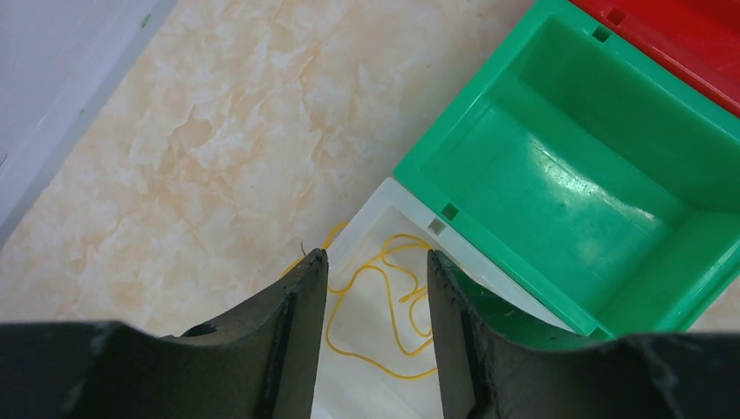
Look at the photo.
The forward offset of the teal tray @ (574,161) from the gripper's fingertips along the approach axis is 11cm.
Laterally, the teal tray lies away from the gripper tips by 13cm to the right.
